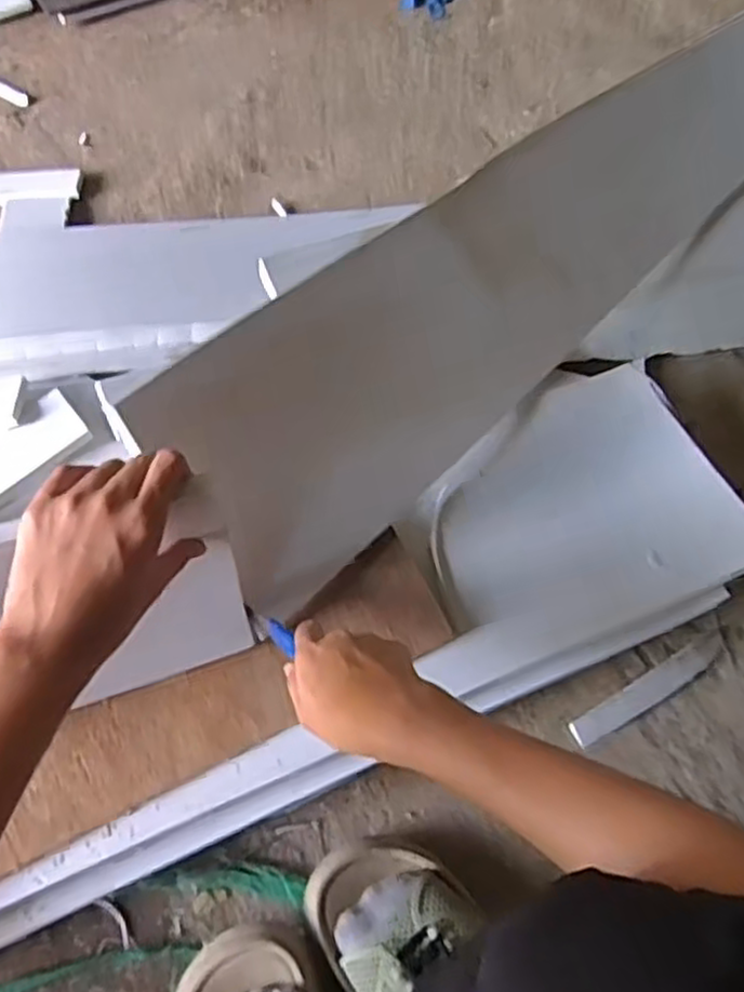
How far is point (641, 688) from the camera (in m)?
0.649
